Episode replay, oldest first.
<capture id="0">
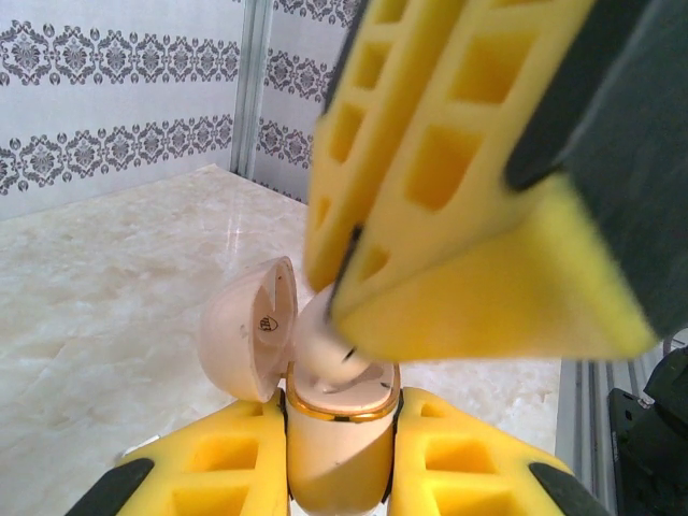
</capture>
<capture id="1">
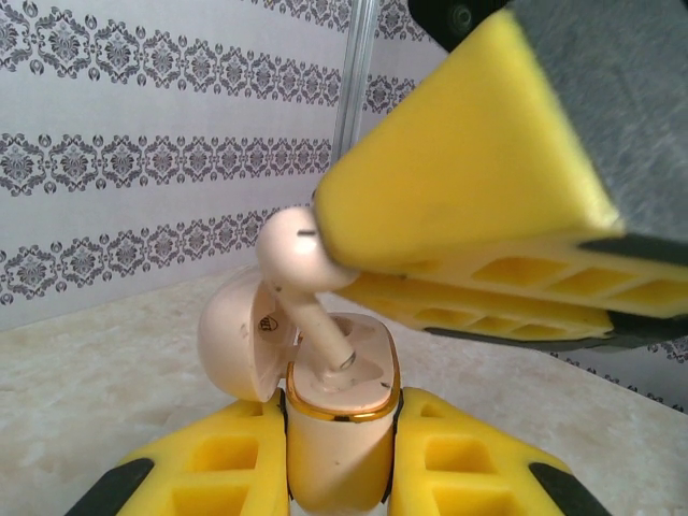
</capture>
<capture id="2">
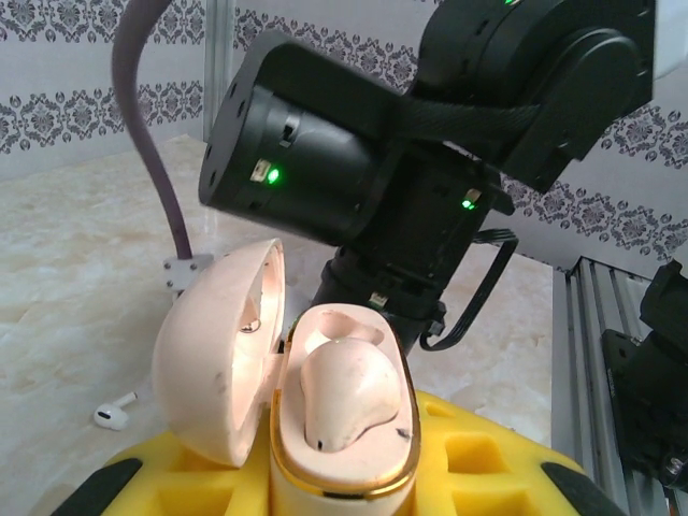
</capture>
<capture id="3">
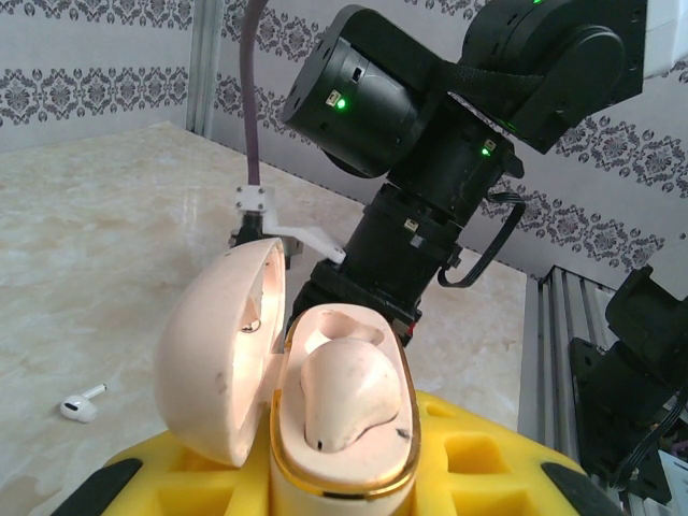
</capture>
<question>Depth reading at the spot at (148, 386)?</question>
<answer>Estimated at 32.0cm.</answer>
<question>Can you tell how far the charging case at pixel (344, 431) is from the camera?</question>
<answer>Somewhere near 5.7cm.</answer>
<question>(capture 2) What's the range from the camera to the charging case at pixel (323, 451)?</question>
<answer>I'd estimate 5.6cm.</answer>
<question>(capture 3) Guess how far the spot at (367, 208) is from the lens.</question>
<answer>Roughly 25.3cm from the viewpoint.</answer>
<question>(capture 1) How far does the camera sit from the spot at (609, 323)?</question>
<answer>Roughly 8.4cm from the viewpoint.</answer>
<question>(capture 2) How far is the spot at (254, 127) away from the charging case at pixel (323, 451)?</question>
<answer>roughly 10.9cm</answer>
